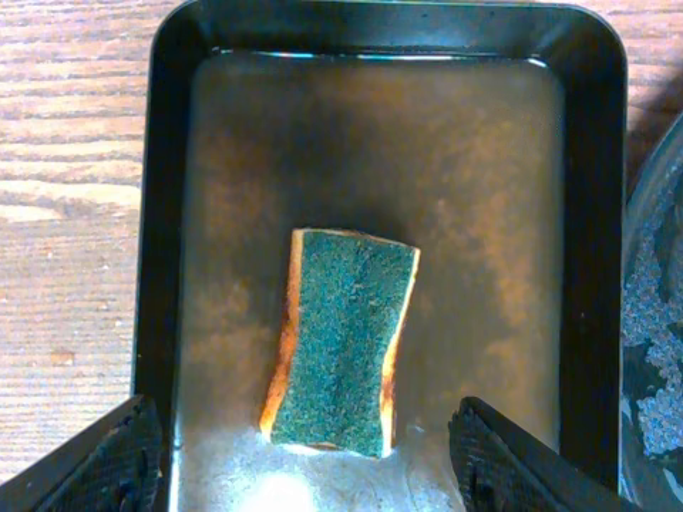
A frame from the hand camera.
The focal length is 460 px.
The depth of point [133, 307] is 213mm.
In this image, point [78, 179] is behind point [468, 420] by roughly 125mm.
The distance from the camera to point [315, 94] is 218mm.
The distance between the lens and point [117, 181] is 216mm.
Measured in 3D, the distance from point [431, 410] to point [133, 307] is 147mm.
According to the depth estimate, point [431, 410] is 214mm from the camera.
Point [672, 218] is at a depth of 222mm.
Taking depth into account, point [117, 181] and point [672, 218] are 260mm apart.
